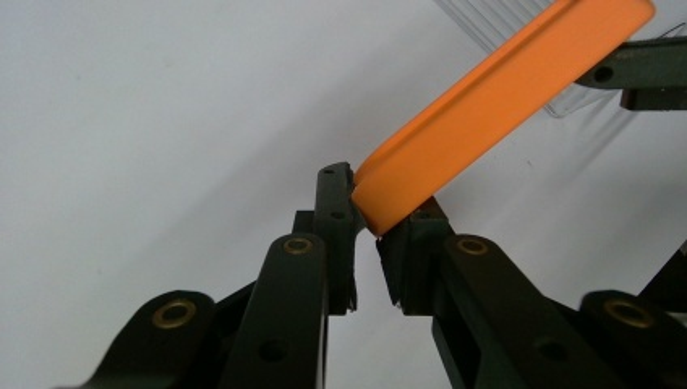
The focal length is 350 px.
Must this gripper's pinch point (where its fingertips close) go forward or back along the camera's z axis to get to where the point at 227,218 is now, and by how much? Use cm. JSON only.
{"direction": "forward", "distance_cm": 13.5}

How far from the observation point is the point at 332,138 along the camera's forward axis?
25.4cm

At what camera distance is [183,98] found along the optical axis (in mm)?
252

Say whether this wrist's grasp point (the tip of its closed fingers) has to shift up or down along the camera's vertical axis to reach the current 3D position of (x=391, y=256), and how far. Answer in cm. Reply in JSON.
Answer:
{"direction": "down", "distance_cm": 2.2}

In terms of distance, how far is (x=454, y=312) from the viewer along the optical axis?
0.08m

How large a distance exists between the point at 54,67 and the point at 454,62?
29.2cm

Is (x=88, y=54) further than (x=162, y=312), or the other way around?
(x=88, y=54)

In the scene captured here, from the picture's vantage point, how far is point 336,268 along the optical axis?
0.08 metres

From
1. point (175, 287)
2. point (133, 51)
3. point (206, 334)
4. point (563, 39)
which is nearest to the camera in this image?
point (206, 334)

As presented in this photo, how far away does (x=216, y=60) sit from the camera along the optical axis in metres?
0.26

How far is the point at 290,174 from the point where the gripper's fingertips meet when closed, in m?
0.15

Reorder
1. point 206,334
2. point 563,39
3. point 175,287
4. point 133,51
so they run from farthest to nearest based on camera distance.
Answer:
point 133,51 > point 175,287 > point 563,39 > point 206,334

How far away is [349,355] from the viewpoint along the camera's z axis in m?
0.23

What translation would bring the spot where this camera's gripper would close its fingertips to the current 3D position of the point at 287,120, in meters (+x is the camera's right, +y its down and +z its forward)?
(-0.045, -0.049, 0.147)

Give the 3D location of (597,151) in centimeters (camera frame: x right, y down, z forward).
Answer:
(19.3, -3.3, 26.6)

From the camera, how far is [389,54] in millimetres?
266

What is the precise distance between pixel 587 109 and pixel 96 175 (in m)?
0.36

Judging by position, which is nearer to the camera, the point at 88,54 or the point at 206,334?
the point at 206,334

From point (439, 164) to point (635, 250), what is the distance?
259 mm

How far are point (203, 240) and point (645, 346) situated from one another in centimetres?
23.4

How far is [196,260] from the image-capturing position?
0.778ft

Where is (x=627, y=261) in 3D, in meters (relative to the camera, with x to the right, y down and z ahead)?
(0.208, 0.049, 0.256)

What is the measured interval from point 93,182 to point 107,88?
0.224 feet

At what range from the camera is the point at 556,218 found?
257mm

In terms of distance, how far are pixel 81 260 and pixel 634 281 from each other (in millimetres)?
387

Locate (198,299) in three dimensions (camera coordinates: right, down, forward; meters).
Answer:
(-0.026, 0.019, 0.063)

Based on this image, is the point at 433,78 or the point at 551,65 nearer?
the point at 551,65
